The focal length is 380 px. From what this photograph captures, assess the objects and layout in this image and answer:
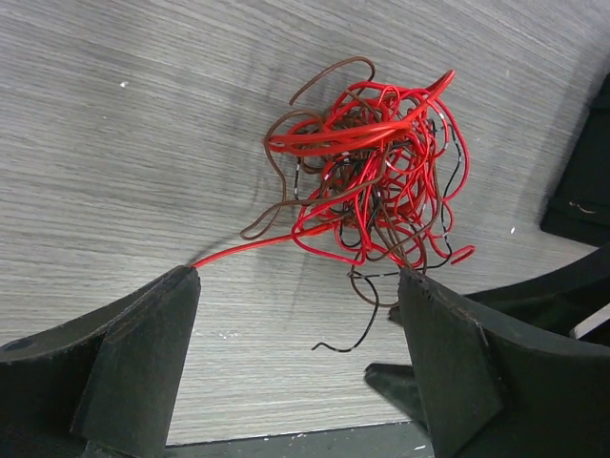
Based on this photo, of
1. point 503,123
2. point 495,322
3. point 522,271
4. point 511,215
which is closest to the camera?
point 495,322

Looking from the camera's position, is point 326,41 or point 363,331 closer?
point 326,41

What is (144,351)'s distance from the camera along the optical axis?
99mm

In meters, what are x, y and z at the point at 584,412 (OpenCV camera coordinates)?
(0.042, 0.027, 0.056)

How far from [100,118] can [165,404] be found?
0.139 m

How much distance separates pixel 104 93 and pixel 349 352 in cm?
23.2

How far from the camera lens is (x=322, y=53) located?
0.216 m

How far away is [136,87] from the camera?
18.3 centimetres

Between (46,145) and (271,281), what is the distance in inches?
5.57

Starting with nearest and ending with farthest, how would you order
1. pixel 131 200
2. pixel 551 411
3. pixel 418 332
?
pixel 551 411 → pixel 418 332 → pixel 131 200

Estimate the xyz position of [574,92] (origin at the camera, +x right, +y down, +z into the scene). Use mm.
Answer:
(223, -115, 307)

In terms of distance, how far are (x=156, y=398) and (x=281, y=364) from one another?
16.5 cm

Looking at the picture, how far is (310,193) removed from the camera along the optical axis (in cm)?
23.6

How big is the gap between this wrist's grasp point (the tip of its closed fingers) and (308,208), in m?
0.092

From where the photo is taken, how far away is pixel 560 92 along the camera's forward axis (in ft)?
0.987

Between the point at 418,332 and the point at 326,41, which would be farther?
the point at 326,41

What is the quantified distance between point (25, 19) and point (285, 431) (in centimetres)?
29.2

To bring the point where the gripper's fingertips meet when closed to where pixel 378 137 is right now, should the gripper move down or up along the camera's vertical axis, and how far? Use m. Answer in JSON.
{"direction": "up", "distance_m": 0.058}

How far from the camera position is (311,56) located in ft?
0.700

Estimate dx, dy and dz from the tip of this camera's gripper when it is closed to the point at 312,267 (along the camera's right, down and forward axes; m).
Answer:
(0.007, 0.006, 0.103)

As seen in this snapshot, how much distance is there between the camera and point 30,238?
0.183 m

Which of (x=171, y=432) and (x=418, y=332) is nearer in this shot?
(x=418, y=332)

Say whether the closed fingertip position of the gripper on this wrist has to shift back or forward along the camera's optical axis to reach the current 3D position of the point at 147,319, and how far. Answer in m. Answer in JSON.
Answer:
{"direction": "back", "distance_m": 0.049}

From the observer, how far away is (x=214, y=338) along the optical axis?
0.238m

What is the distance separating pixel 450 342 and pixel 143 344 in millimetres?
81

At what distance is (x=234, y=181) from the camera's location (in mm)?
216

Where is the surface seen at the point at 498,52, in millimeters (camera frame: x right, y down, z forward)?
(138, -127, 265)
